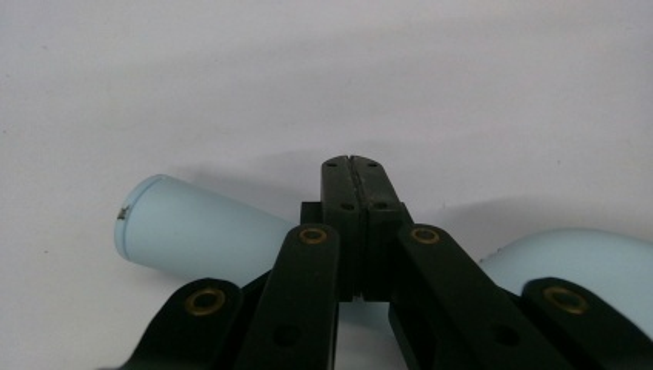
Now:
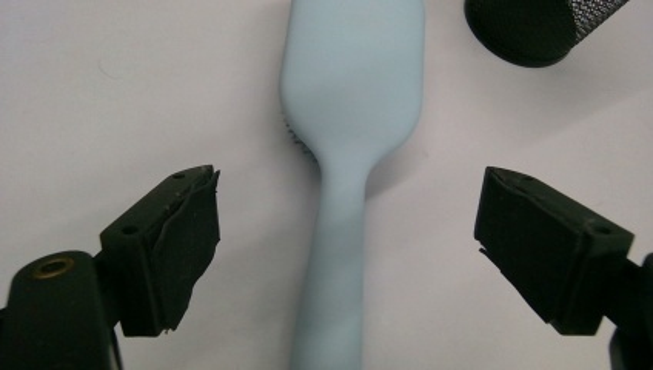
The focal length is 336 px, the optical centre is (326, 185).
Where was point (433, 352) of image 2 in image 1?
out of view
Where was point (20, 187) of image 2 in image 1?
[54, 345]
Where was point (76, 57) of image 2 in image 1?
[155, 161]
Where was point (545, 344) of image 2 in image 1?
out of view
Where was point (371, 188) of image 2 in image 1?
out of view
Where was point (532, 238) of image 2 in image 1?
on the gripper
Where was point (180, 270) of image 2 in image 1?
on the gripper
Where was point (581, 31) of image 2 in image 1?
out of view
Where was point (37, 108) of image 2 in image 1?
[96, 231]
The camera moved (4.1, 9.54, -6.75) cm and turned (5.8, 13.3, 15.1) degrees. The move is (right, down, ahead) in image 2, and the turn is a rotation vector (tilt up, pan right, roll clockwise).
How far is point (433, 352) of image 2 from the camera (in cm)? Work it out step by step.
Match in image 1: out of view, so can't triangulate
Depth by eye ≈ 16.2 cm
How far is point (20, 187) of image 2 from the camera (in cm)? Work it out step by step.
Match in image 1: (54, 345)
Lens distortion: small
Corrected for the turn = (54, 345) rotated by (-5.8, -13.3, -15.1) degrees = (-57, 541)
Disparity in y = 541 − 187 = 354 px
Pixels from centre = 541 − 185 = 356 px
Depth = (focal length × move down − pixels from centre × move ahead) / disparity = (336 × 9.54 − 356 × (-6.75)) / 354 = (3205.44 − (-2403)) / 354 = 5608.44 / 354 = 15.8 cm
